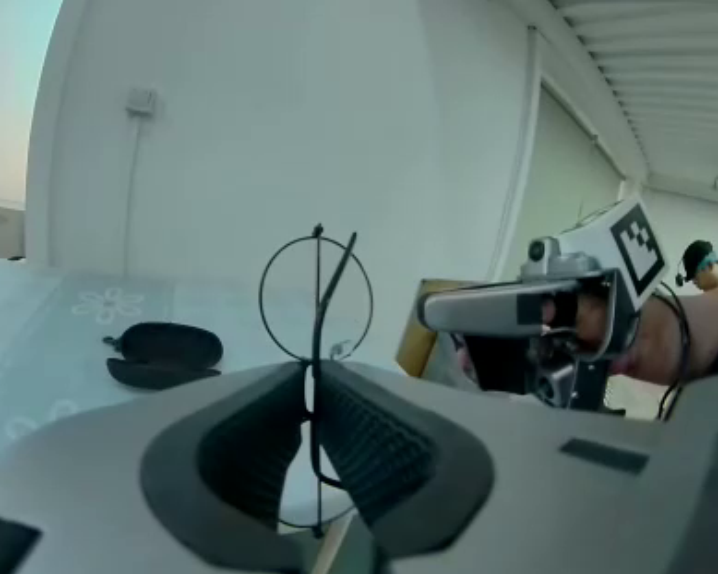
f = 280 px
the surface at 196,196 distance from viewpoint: 80.1 cm
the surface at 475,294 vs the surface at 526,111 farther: the surface at 526,111
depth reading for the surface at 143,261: 79.6 cm
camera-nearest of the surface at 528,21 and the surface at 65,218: the surface at 65,218
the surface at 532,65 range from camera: 134.3 cm
